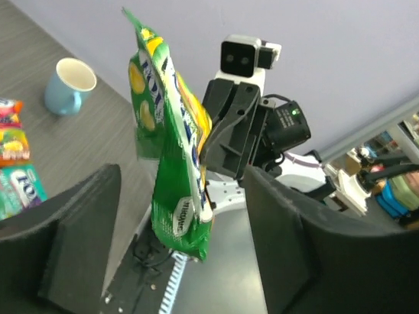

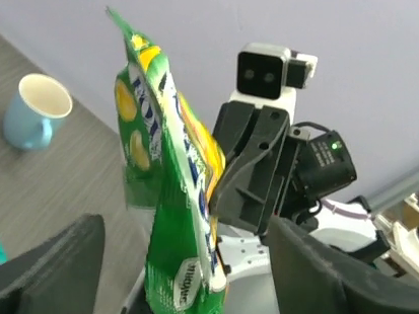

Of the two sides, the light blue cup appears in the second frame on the left.
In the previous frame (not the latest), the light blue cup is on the left.
